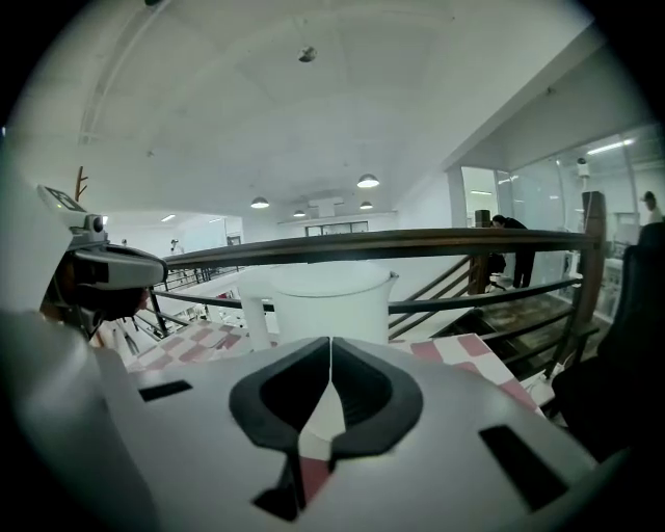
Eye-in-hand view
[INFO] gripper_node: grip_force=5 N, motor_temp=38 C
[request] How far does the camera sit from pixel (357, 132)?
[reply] 297.1 cm
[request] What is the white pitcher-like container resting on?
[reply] It is resting on a red and white checkered surface.
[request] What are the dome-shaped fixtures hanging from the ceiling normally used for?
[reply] Lighting a room
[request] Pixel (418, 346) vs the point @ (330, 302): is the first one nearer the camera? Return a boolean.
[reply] false
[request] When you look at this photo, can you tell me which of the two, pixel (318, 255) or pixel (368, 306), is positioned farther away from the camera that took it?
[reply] pixel (318, 255)
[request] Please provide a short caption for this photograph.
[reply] Gripper's view of an indoor space
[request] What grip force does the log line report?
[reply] The log line reports a grip force of 5 N.
